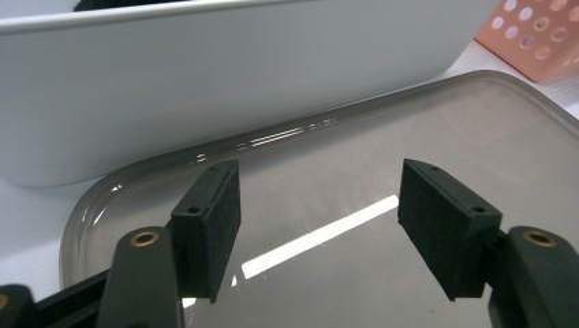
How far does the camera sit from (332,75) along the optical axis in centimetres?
15.4

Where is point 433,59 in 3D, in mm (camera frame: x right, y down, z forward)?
(95, -68, 192)

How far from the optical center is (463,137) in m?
0.19

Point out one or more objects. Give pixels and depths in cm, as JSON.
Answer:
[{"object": "grey tray", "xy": [519, 129], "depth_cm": 20.3}]

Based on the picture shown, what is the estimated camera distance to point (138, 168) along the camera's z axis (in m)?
0.14

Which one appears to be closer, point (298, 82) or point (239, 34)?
point (239, 34)

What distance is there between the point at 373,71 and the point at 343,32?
0.05 m

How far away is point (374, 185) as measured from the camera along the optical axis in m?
0.16

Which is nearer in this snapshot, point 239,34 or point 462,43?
point 239,34

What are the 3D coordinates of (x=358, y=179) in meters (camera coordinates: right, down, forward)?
(0.037, 0.009, 0.156)

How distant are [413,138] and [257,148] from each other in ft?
0.32

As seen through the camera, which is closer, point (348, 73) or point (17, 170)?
point (17, 170)

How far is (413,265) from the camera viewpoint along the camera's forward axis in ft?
0.43

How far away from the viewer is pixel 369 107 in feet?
0.63

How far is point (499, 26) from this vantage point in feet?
0.82

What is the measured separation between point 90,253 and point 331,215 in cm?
10.2

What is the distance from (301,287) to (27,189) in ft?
0.41

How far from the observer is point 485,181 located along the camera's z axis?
0.17m
